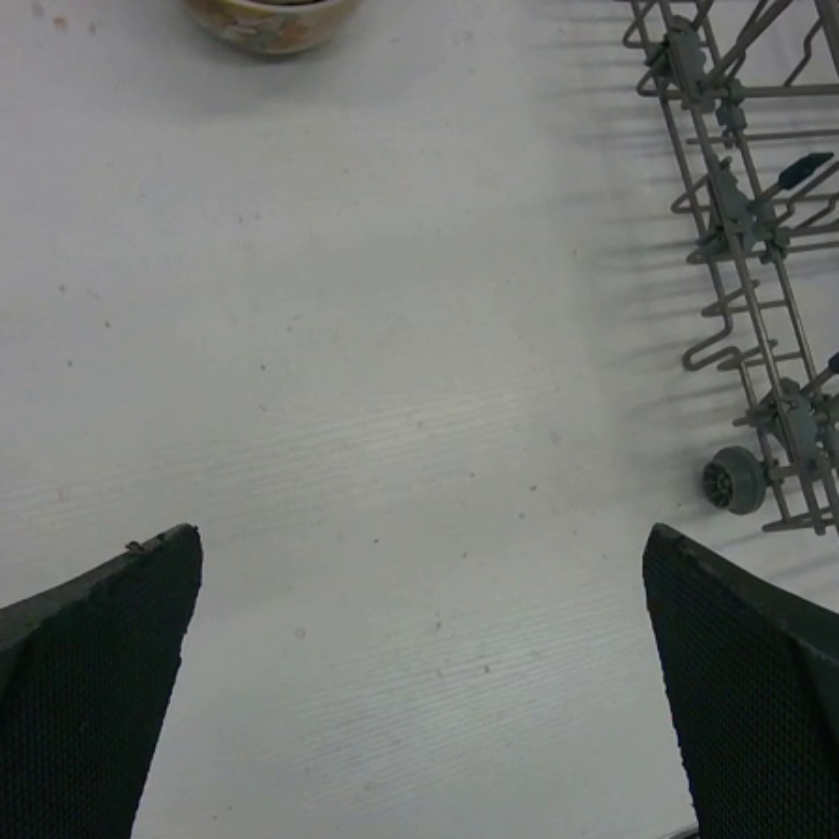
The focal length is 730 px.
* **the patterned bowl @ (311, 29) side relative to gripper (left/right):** Left
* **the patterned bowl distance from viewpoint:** 32.3 cm
